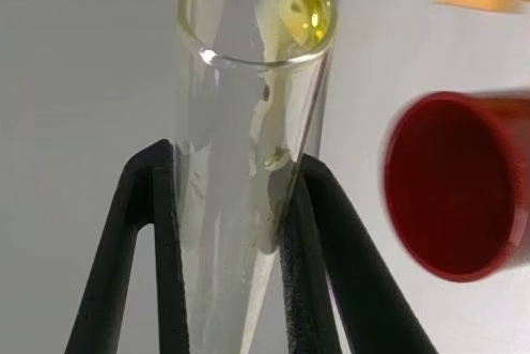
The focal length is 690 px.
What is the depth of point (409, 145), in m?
0.330
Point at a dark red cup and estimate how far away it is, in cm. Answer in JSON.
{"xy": [516, 168], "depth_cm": 26.1}
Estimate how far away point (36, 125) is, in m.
0.452
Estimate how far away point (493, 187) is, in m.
0.349
